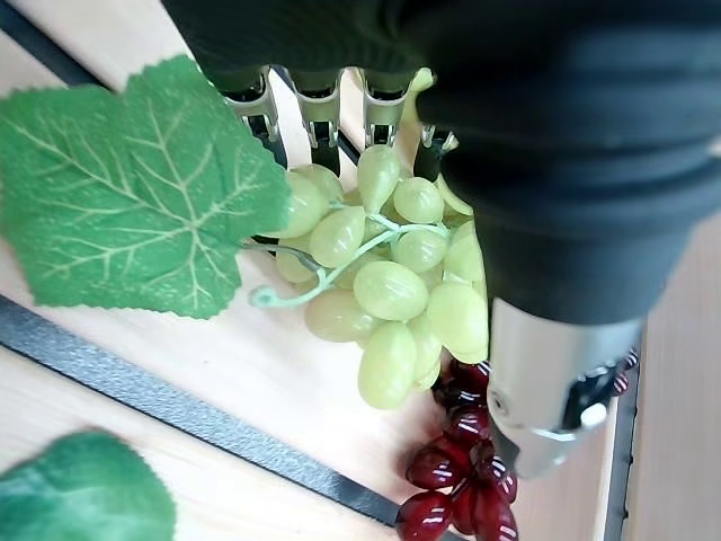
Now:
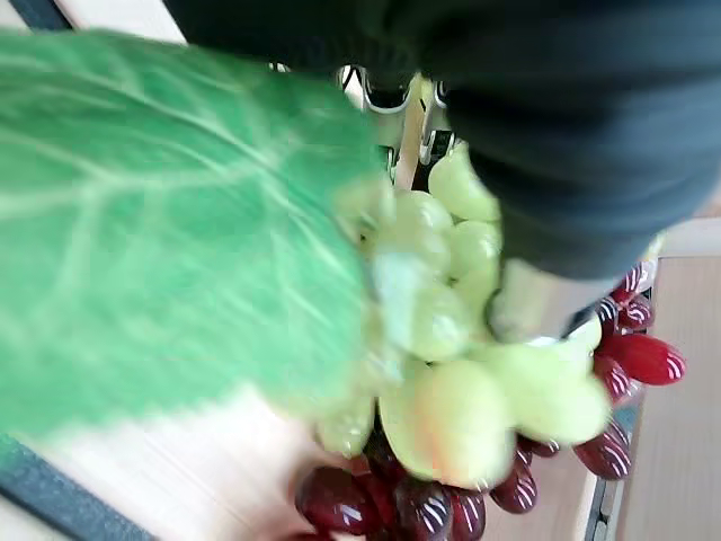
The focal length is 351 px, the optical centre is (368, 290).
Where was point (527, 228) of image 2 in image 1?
on the gripper
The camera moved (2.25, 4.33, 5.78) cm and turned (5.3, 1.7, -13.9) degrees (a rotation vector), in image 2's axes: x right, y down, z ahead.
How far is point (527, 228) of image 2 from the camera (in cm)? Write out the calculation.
In image 1: it moves with the camera, so can't triangulate
Depth by eye ≈ 5.8 cm
